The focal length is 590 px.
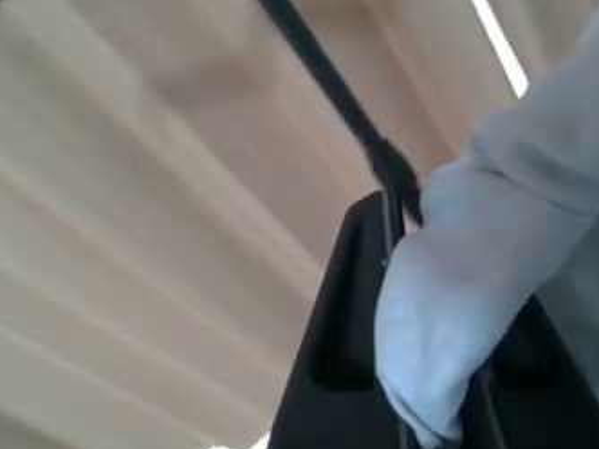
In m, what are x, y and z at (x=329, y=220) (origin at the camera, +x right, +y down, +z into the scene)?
(0.051, -0.006, 0.968)

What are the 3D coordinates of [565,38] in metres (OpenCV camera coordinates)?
(0.343, -0.241, 0.724)

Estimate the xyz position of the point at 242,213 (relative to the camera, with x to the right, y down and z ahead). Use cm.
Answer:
(-8.9, -1.8, 97.6)

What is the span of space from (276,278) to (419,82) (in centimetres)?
46.7

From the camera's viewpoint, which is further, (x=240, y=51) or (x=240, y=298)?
(x=240, y=298)

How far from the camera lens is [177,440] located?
1.447 meters

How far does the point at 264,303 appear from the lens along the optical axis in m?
1.126

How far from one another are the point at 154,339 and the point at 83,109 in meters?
0.502

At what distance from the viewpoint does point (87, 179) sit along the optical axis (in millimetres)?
917

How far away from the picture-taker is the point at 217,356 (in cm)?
122.3

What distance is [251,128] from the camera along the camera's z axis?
86.3 cm

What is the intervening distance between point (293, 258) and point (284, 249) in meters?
0.026

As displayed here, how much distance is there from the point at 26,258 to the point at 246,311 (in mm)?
380

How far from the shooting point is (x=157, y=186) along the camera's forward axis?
3.069ft

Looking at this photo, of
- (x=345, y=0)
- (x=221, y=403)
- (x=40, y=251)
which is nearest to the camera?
(x=345, y=0)

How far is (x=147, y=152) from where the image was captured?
35.10 inches

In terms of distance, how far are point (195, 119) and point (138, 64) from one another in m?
0.105

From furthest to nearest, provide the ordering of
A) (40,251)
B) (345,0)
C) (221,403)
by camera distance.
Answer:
(221,403), (40,251), (345,0)

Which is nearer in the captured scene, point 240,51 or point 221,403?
point 240,51

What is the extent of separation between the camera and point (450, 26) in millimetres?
722

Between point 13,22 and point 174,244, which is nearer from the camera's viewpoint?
point 13,22

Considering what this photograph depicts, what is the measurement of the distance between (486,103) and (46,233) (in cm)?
70.5

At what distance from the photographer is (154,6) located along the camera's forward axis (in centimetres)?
75.0
